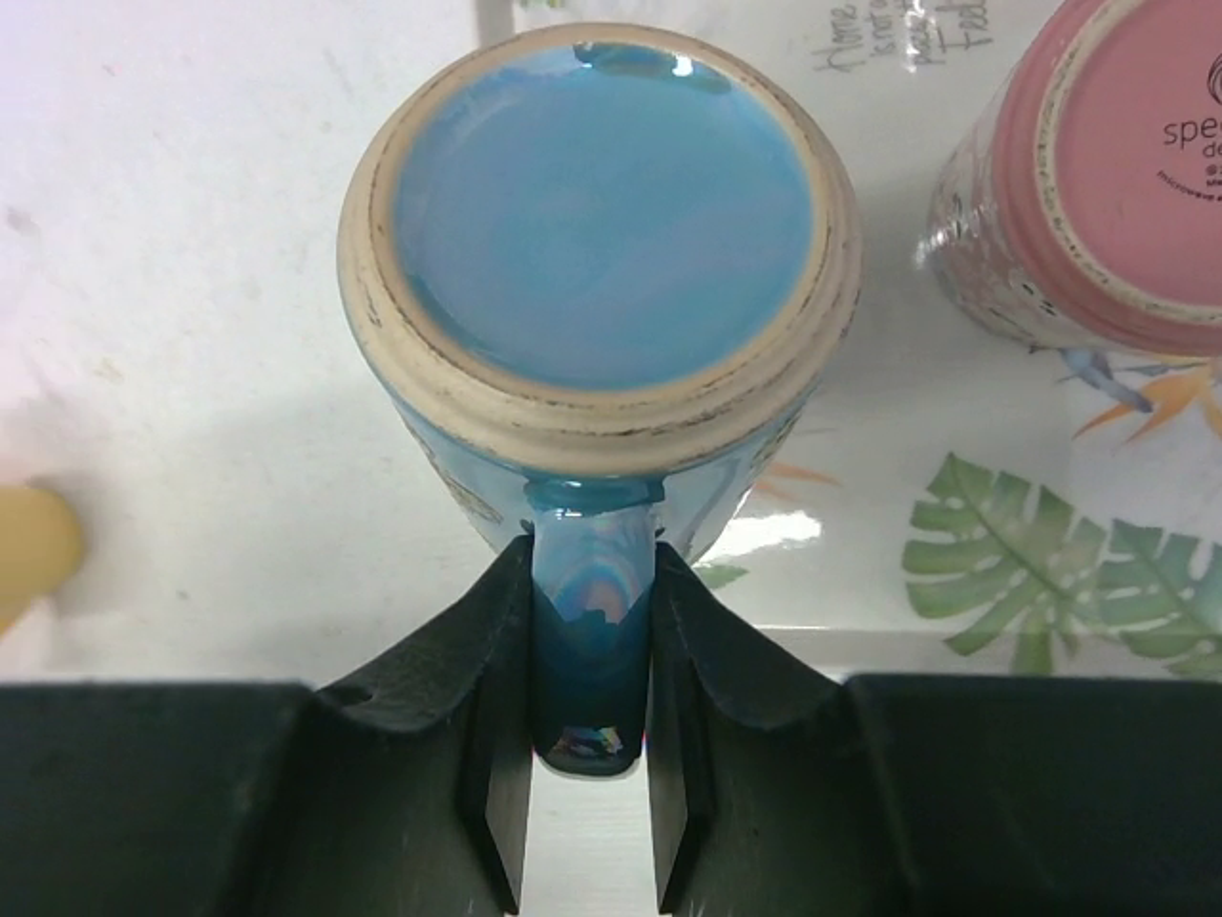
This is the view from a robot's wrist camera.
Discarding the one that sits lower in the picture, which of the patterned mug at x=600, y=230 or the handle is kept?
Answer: The patterned mug
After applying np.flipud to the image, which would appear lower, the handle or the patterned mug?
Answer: The patterned mug
